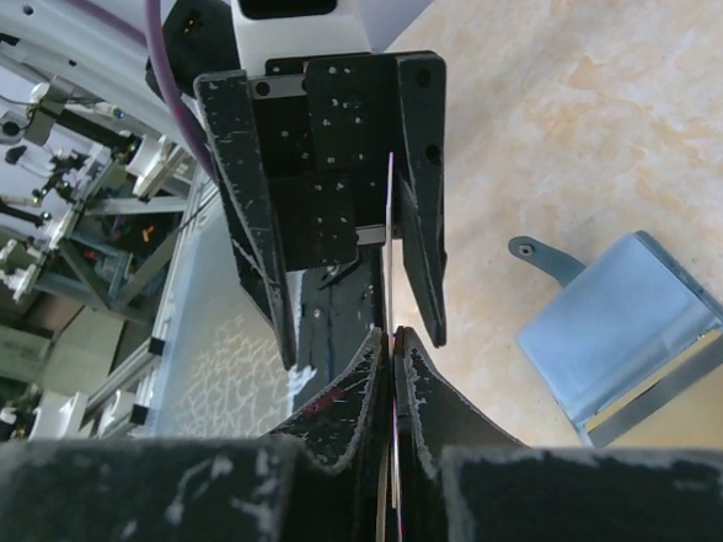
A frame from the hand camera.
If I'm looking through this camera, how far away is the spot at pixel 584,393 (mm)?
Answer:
Close to 290 millimetres.
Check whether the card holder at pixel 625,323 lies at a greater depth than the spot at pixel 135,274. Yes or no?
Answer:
No.
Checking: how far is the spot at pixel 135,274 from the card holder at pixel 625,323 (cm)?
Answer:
About 379.1 centimetres.
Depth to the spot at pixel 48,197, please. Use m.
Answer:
I'd estimate 3.099 metres.
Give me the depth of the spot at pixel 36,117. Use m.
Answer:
Its depth is about 0.922 metres.
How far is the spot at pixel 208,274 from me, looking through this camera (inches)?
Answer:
It's about 35.7 inches away.
